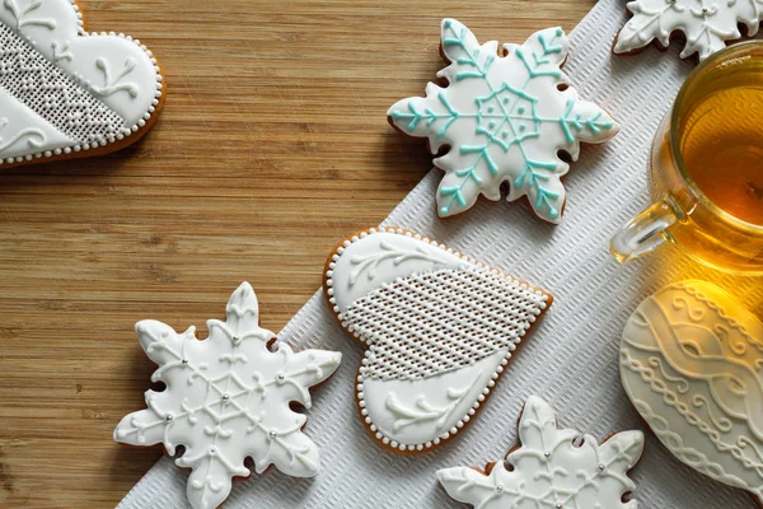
**Now find how far the large heart cookie with beads at column 426, row 332 is from the snowflake cookie with white icing at column 501, row 121. Answer in millimetres. A rough figure will do.**
92

**How much distance separates the camera from the snowflake cookie with white icing at column 501, row 121? Answer in millimetres. A rough figure will do.**
562

**Quick check: how far is the point at column 500, row 24 from the point at column 510, row 209? Answer in millimetres. A rough figure will do.**
79

**Find the depth of the large heart cookie with beads at column 426, row 332. Answer in millimetres. A rough figure will do.**
555

**Estimate the distance from the camera to the point at column 510, row 209. Answer in millimetres. A rough figure will do.**
567

**please estimate depth for the point at column 500, row 24
Answer in millimetres. A rough figure will do.**
578

**What's the straight distance from the point at column 492, row 42 over to the point at column 329, row 144? Answer in millimetres. A rough figure will do.**
80

**I'd like the distance from the camera to the point at column 329, row 144. Answer in millimetres. A rough figure will do.**
573

